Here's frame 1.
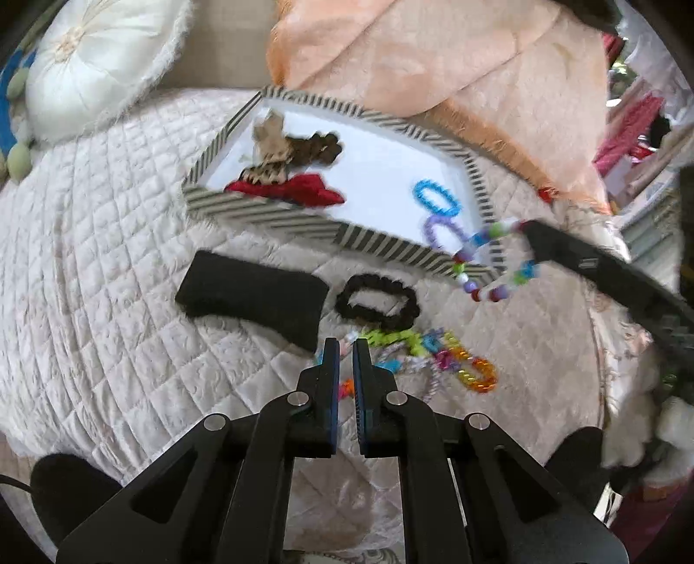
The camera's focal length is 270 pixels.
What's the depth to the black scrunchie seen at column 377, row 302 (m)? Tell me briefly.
0.230 meters.
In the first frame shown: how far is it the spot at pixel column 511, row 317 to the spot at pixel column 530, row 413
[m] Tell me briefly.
Just about 0.118 meters.
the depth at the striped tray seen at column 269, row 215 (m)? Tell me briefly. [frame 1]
The depth is 0.215 meters.
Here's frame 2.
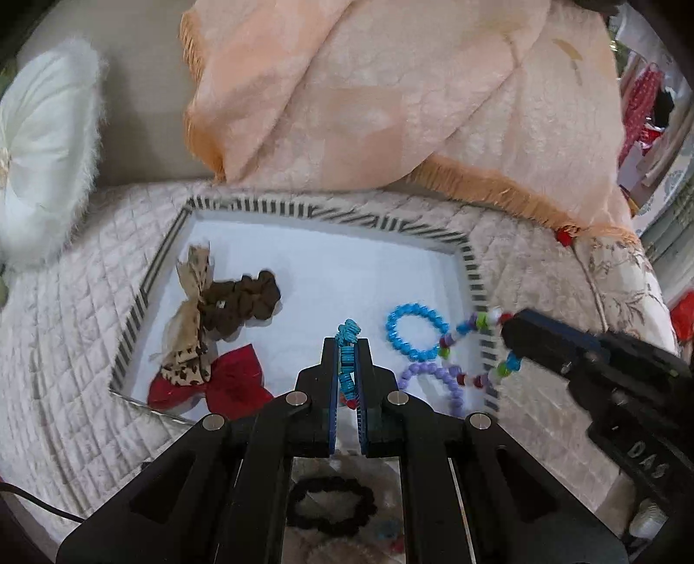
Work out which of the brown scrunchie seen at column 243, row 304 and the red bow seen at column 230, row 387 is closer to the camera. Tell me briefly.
Pretty sure it's the red bow.
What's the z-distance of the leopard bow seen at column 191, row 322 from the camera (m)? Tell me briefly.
The depth is 0.181 meters.
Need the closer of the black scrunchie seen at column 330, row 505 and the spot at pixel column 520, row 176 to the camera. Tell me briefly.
The black scrunchie seen at column 330, row 505 is closest.
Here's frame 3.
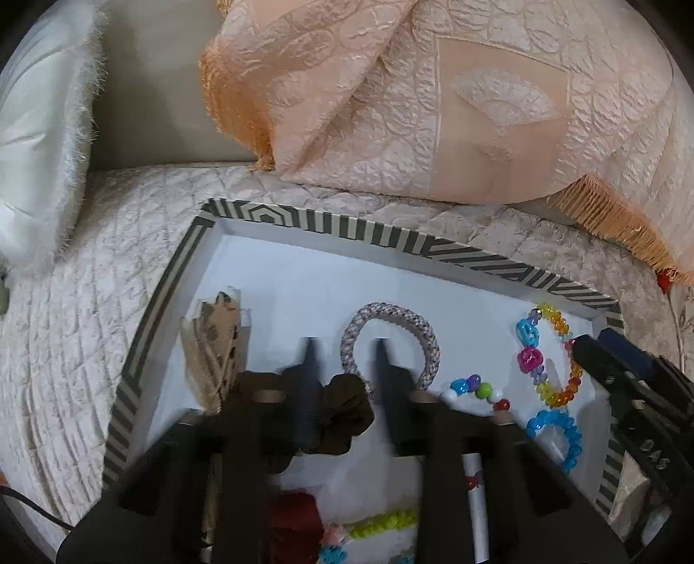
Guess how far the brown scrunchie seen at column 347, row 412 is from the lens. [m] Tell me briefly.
0.114 meters or so.
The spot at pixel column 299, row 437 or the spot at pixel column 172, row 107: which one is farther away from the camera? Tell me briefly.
The spot at pixel column 172, row 107 is the more distant one.
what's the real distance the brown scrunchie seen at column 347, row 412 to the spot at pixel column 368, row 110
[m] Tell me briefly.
Roughly 0.201 meters.
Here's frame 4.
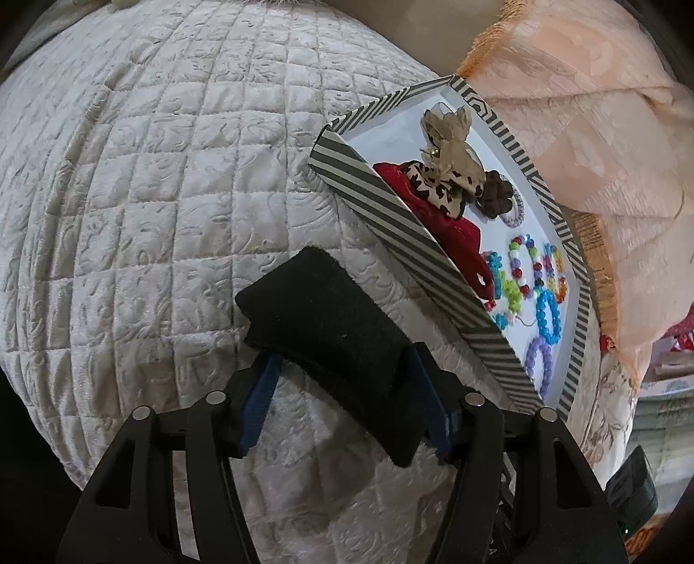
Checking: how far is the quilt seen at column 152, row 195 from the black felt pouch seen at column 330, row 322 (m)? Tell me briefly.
They're about 0.113 meters apart.
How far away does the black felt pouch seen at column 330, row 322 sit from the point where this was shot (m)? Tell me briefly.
Around 0.108 meters.
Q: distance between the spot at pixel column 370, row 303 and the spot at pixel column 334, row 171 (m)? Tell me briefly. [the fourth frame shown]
They're about 0.075 meters apart.
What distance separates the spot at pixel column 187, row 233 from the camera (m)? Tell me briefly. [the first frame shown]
Somewhere near 0.210 meters.
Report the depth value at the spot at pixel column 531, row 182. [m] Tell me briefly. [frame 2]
Maybe 0.321 meters.
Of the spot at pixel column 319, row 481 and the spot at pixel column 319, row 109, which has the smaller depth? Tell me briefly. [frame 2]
The spot at pixel column 319, row 481 is nearer.
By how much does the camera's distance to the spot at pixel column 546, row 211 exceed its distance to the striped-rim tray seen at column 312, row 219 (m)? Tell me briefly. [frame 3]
The gap is 0.039 meters.
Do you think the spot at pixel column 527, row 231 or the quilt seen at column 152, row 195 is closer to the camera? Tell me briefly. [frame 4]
The quilt seen at column 152, row 195.
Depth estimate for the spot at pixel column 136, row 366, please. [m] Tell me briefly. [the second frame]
Maybe 0.184 meters.
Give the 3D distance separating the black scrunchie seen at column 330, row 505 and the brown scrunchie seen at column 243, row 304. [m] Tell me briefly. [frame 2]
I get 0.185 meters.
